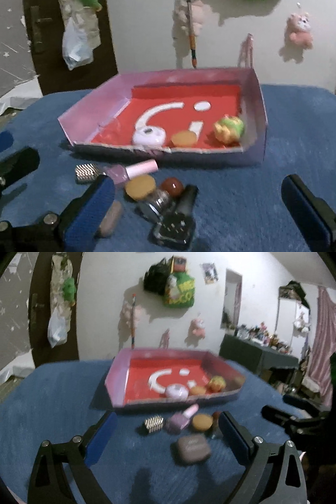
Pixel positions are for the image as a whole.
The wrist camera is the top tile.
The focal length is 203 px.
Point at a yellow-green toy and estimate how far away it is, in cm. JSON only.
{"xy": [229, 129], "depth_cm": 28.2}
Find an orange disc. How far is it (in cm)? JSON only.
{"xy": [184, 138], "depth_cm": 29.5}
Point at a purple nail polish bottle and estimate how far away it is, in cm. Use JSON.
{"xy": [131, 171], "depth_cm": 24.5}
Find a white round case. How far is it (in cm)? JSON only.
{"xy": [149, 136], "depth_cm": 29.3}
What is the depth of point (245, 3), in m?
1.178
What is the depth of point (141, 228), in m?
0.188
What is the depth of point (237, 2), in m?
1.185
